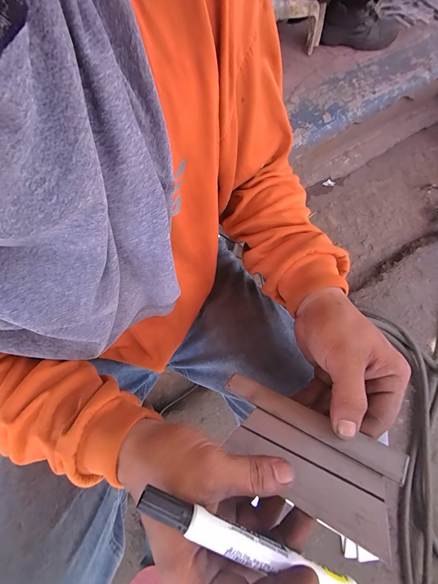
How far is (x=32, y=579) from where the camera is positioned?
8.98 inches

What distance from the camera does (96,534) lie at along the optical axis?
11.03 inches

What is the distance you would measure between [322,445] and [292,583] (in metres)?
0.08

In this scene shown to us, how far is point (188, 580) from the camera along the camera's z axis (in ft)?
0.49

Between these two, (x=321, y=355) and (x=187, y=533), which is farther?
(x=321, y=355)

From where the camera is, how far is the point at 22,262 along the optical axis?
191 millimetres

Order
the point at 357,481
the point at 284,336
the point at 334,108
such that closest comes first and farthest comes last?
the point at 357,481
the point at 284,336
the point at 334,108

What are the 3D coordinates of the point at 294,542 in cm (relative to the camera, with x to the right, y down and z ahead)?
(4.6, 15.3, 16.7)

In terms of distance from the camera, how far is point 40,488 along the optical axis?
0.27 m

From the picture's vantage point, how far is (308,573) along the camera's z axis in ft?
0.48

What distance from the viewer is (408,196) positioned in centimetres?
88.7

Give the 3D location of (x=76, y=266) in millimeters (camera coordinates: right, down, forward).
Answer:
(-109, -19, 209)

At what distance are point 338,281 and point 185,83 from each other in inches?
7.48

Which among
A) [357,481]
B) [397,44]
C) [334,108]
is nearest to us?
[357,481]

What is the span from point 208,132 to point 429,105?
1.19 metres

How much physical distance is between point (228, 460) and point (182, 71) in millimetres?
250

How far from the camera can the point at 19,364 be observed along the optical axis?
263mm

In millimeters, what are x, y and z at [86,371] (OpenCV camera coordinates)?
(-126, 76, 262)

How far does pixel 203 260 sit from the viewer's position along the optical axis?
0.32m

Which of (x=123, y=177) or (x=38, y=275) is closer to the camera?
(x=123, y=177)

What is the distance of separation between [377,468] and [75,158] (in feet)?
0.83

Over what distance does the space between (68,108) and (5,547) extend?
13.52 inches
